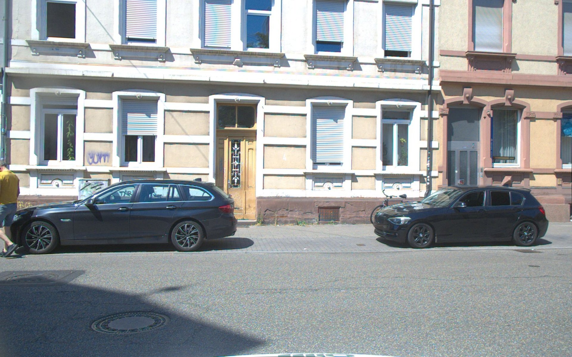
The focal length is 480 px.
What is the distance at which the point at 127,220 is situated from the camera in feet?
33.0

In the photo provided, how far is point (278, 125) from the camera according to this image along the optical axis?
50.8 feet

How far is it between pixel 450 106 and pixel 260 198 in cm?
723

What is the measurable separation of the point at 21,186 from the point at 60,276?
10.8 feet

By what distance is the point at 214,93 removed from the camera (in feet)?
49.8

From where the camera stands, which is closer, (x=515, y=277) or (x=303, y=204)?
(x=515, y=277)

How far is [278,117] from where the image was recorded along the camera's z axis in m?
15.5

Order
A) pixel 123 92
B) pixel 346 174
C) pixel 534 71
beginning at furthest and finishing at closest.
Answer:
1. pixel 534 71
2. pixel 346 174
3. pixel 123 92

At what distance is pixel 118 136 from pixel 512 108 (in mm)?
13253

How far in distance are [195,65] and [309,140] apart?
4.24m

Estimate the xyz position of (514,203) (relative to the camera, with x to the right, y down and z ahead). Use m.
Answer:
(5.54, 0.66, 11.94)

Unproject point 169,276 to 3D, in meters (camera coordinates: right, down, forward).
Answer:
(-1.89, 1.50, 7.52)

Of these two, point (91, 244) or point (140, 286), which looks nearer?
point (140, 286)

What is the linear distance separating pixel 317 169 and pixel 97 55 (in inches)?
300

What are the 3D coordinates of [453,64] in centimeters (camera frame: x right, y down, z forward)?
(553, -362, 1635)

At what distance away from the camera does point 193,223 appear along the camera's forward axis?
10.4 meters

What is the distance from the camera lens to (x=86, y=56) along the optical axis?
14595mm

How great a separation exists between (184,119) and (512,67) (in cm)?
1131

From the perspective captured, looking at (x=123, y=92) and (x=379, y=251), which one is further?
(x=123, y=92)

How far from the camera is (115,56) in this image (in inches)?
580

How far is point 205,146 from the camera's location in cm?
1513

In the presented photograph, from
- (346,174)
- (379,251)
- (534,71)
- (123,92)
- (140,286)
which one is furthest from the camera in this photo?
(534,71)

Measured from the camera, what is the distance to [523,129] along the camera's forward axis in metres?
16.8
